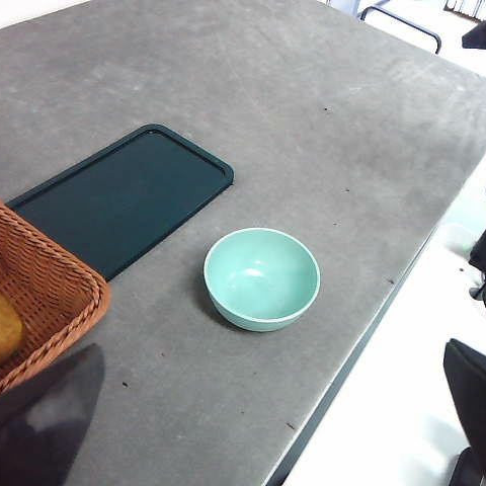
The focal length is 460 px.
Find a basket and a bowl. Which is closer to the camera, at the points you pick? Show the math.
Basket: pixel (58, 296), depth ≈ 44.8 cm
Bowl: pixel (262, 275), depth ≈ 51.9 cm
Comparison: 44.8 < 51.9
Closer: basket
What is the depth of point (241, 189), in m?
0.621
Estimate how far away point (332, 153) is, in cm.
70.3
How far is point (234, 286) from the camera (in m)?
0.505
